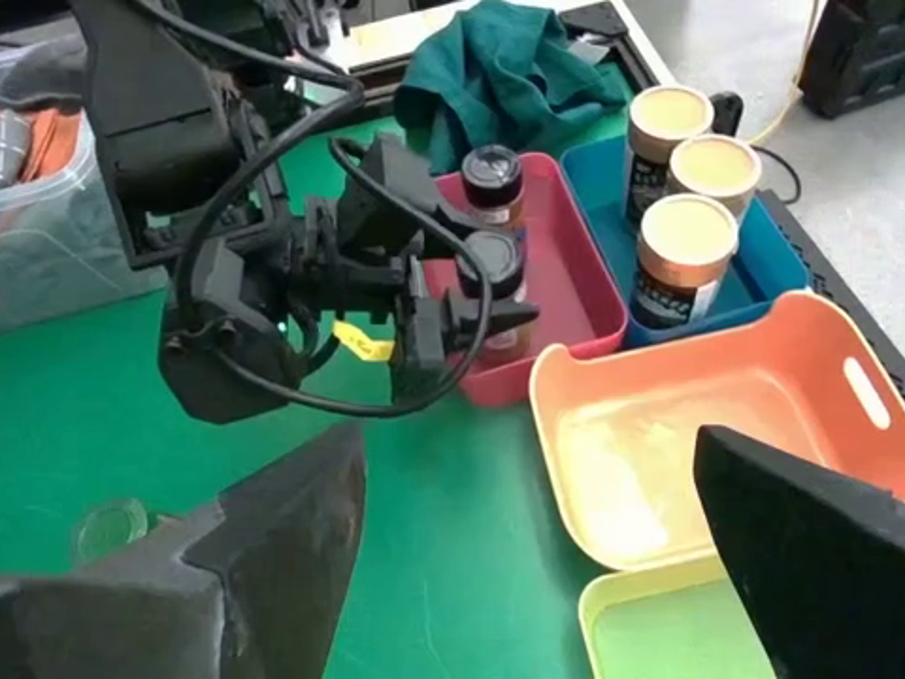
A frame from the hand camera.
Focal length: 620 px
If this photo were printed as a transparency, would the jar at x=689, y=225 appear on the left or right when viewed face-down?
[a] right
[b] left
b

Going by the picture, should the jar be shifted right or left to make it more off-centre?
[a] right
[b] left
a

